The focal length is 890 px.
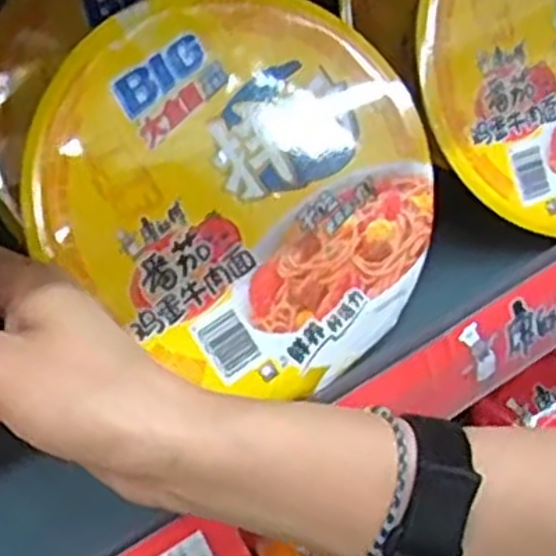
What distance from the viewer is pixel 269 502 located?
1.018 ft

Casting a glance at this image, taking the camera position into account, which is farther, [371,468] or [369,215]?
[369,215]

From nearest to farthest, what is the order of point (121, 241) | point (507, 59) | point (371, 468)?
point (371, 468) < point (121, 241) < point (507, 59)

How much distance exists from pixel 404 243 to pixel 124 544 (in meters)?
0.185

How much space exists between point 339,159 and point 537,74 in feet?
0.406

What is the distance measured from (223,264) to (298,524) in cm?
13.5

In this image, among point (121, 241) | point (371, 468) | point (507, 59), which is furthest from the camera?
point (507, 59)

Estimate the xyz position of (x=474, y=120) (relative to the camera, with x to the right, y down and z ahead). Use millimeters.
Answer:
(99, -79, 438)

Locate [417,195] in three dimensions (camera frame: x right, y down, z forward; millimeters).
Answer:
(68, -40, 426)

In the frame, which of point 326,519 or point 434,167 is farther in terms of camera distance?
point 434,167

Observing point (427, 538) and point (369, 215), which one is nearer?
point (427, 538)

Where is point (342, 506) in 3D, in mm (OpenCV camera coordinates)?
(23, 80, 311)

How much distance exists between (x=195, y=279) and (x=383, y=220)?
9.4 cm

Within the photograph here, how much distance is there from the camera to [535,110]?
0.453m

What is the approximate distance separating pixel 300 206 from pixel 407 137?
62mm

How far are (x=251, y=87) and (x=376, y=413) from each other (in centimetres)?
16.2

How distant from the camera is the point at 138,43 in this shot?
0.388 metres

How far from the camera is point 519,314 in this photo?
0.459m

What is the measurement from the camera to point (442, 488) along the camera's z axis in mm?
308

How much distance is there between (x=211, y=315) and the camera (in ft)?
1.329

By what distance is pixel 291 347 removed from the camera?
41.5 centimetres

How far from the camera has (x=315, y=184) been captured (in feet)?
1.363

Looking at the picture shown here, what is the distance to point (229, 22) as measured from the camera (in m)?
0.397
